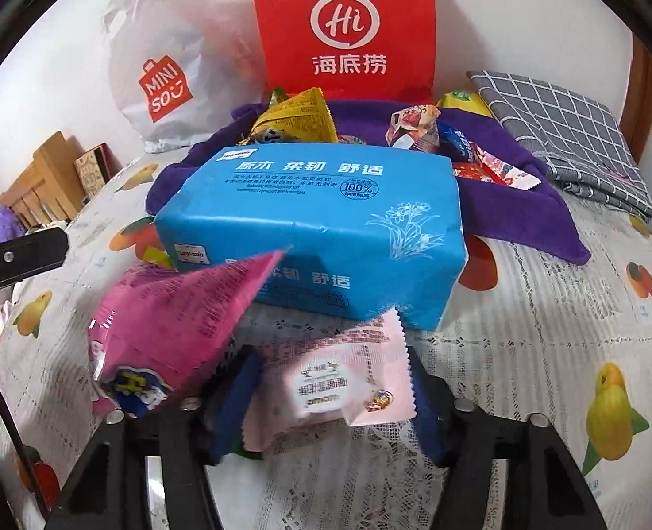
Between the point at 245,101 and the point at 431,235, the lens is nearest to the point at 431,235.
The estimated distance from the point at 245,316 to the point at 245,101 is 13.5 in.
The camera is separated from the point at 387,249 by 3.9 in.
Comparing how far the point at 150,138 and the point at 214,190 are from the camera, the nearer is the point at 214,190.
Between the point at 317,118 and the point at 214,190, the distance is 4.8 in.
The camera sees the point at 317,118 at a depth of 8.0 in.
Measured point to point, the point at 150,138 and the point at 431,235 are 18.8 in apart.
Relative to the camera, the point at 245,316 sits at a depth of 5.7 in.
